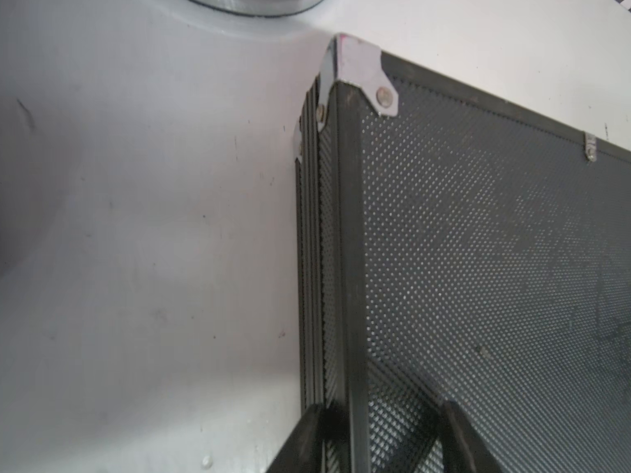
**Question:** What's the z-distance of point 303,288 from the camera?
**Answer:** 118 millimetres from the camera.

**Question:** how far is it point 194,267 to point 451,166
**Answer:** Around 112 millimetres.

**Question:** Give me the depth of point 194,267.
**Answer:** It's about 123 millimetres away.

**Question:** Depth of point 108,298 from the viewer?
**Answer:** I'd estimate 113 millimetres.

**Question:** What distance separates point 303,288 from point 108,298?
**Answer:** Just about 71 millimetres.

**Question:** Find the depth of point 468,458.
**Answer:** I'd estimate 59 millimetres.

